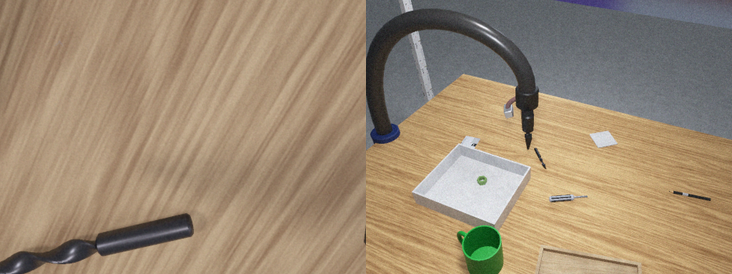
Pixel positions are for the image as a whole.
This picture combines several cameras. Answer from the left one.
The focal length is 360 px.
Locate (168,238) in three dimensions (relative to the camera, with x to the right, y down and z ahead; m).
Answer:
(-0.006, 0.044, 0.155)

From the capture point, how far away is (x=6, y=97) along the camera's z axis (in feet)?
0.502

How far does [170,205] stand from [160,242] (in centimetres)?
1.7

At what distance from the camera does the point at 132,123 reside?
153 mm

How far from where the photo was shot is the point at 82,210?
165 mm

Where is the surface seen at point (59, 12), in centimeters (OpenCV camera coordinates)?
(-5.0, -5.0, 14.3)

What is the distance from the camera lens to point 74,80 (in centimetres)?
15.0

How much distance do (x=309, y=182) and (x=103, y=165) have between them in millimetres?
91

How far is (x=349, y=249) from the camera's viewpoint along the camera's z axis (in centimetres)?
16.3

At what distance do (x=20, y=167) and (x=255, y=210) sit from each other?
0.107 metres

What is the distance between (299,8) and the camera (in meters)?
0.138

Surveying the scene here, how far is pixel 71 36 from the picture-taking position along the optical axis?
14.5cm

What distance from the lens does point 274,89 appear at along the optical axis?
146 millimetres

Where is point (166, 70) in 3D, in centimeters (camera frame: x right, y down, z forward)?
(-0.7, -2.7, 14.7)

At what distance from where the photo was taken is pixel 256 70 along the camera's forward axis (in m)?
0.144
